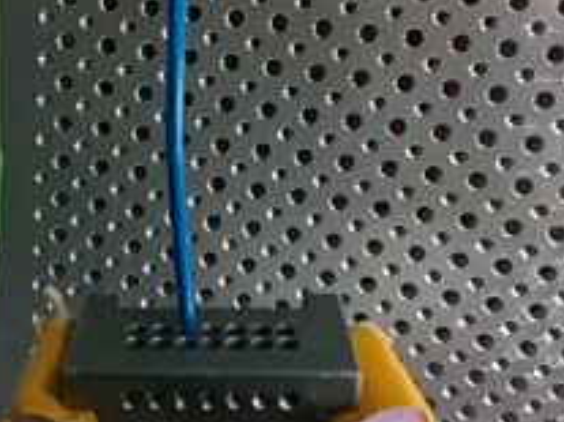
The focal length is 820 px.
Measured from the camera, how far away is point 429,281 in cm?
40.9

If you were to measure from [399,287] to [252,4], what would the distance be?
6.05 inches

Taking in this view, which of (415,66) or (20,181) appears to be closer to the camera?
(415,66)

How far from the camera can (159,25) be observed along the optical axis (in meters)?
0.380

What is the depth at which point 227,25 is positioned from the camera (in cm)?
37.9

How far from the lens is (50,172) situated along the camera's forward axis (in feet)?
1.337

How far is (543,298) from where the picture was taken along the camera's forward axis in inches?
15.98

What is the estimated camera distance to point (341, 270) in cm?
41.0

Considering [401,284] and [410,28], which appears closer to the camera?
[410,28]

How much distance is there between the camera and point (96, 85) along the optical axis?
392 millimetres

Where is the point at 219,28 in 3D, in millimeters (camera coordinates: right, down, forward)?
(-29, -84, 379)

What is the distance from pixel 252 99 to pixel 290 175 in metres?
0.041

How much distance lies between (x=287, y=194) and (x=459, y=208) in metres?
0.080

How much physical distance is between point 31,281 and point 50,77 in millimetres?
111

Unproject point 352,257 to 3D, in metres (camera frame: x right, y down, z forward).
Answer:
(0.035, 0.023, 0.409)

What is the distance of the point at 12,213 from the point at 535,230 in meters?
0.258

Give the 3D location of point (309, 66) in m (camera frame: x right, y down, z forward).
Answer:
(0.012, -0.066, 0.382)

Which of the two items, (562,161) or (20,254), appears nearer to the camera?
(562,161)

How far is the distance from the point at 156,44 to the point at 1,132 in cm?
9.3

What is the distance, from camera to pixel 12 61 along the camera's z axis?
392 mm

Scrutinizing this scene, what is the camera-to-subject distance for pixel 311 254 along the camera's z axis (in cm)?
41.4
